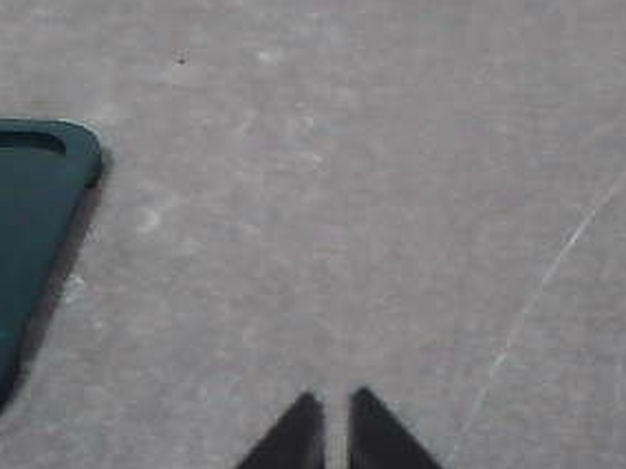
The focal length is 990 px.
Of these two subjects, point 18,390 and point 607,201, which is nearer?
point 18,390

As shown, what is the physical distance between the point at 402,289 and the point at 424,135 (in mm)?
101

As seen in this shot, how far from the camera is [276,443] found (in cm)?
10.7

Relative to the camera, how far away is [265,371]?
0.958ft

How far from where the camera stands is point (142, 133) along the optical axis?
397mm

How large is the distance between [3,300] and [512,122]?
0.22 m

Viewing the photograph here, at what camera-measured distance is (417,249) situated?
34.0cm

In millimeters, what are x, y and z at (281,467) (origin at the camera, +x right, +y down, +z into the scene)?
(-3, 23, 101)

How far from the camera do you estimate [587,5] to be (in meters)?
0.51

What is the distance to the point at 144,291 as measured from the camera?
319mm

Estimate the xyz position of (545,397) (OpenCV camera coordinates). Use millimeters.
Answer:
(66, 47, 285)

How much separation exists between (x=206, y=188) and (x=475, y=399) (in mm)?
136

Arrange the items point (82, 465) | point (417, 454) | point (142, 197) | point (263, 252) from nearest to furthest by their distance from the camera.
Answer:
point (417, 454), point (82, 465), point (263, 252), point (142, 197)

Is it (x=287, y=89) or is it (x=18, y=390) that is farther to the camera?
(x=287, y=89)

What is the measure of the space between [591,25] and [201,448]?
32.3cm

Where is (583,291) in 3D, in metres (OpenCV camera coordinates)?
(0.088, 0.019, 0.325)

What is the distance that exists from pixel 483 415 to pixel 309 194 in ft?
0.39

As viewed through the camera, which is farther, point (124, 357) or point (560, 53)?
point (560, 53)

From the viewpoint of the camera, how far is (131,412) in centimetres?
27.7

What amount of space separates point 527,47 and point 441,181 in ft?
0.43

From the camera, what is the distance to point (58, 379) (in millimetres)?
287

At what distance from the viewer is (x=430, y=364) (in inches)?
11.63

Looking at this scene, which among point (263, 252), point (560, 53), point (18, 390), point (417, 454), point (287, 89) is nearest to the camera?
point (417, 454)
